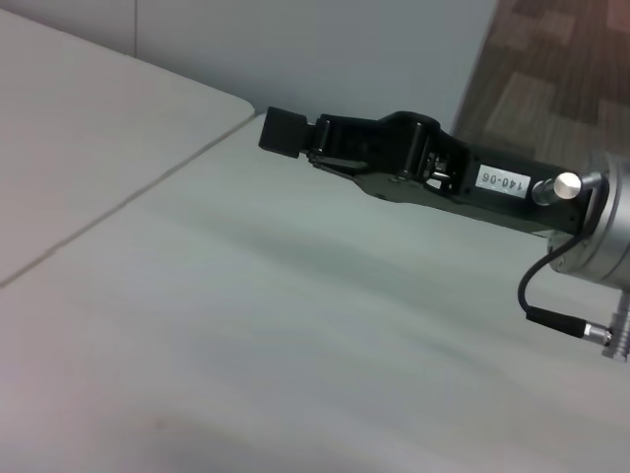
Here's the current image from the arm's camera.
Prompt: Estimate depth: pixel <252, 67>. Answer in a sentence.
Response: The range from the camera to pixel <252, 67> is 646 millimetres.

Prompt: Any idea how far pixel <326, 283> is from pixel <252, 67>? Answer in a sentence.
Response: Going straight from pixel <326, 283> to pixel <252, 67> covers 314 millimetres.

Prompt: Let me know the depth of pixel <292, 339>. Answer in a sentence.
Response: The range from the camera to pixel <292, 339> is 382 millimetres.

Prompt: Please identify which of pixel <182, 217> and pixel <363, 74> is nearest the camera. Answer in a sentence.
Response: Comparing how far pixel <182, 217> and pixel <363, 74> are from the camera, the nearer is pixel <182, 217>.

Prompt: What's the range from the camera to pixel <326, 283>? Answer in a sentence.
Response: The camera sees pixel <326, 283> at a depth of 430 millimetres.

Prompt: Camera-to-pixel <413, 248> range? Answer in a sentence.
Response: From where the picture was taken, pixel <413, 248> is about 481 millimetres away.

